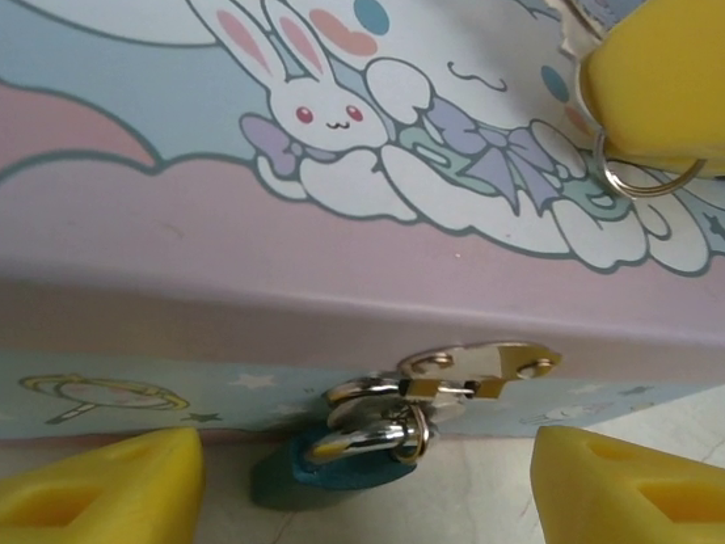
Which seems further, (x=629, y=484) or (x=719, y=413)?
(x=719, y=413)

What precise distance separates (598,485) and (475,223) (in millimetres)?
40

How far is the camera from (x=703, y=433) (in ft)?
0.58

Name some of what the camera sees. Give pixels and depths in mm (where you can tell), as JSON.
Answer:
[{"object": "worktop", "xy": [476, 526], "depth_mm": 123}, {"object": "hasp", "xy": [483, 366]}, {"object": "padlock", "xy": [355, 445], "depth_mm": 90}]

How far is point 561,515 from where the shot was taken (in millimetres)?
83

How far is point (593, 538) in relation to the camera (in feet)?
0.24

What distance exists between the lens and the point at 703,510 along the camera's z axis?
0.07m

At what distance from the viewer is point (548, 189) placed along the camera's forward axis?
7.2 cm

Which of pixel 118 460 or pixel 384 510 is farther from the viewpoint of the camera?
pixel 384 510

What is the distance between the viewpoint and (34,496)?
0.229 ft

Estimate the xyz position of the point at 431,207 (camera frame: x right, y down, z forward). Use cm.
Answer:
(0.8, -0.8, 6.2)

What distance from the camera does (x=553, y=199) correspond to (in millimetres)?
72

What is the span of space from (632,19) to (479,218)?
0.105ft

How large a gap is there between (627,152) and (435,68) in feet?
0.10

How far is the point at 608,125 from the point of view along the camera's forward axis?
0.224 feet

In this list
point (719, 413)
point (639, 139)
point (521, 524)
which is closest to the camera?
point (639, 139)

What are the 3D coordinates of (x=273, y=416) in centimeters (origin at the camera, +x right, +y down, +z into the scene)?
(-1.7, 2.7, 9.8)
